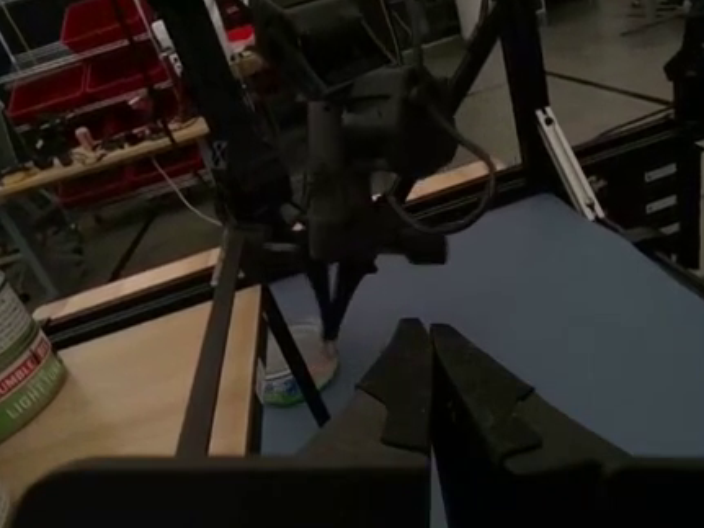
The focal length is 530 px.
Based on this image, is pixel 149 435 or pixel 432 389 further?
pixel 149 435

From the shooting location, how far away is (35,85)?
11.960ft

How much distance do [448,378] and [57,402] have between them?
0.27m

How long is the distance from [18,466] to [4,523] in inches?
1.44

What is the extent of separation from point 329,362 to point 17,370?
0.852ft

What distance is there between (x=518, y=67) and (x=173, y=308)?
0.52 m

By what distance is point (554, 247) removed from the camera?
54.7cm

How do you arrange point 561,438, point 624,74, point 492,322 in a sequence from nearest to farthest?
point 561,438 → point 492,322 → point 624,74

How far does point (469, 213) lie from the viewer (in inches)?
26.00

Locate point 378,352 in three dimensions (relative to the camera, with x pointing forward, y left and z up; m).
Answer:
(0.486, -0.025, -0.081)

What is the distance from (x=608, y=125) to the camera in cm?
287.1

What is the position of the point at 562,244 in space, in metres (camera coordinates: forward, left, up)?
(0.549, -0.225, 0.021)

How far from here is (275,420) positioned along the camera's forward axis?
447 millimetres

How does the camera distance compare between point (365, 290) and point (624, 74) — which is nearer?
point (365, 290)

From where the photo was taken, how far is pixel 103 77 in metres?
3.63

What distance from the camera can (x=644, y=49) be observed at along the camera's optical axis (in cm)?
402.2

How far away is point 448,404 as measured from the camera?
0.269ft

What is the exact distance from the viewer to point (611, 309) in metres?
0.43

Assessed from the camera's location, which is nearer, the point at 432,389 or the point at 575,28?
the point at 432,389

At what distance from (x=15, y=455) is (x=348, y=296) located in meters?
0.27

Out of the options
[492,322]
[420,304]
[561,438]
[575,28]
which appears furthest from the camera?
[575,28]

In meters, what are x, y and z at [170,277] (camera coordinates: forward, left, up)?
(0.770, 0.255, -0.018)

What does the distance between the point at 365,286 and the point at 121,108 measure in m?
3.03
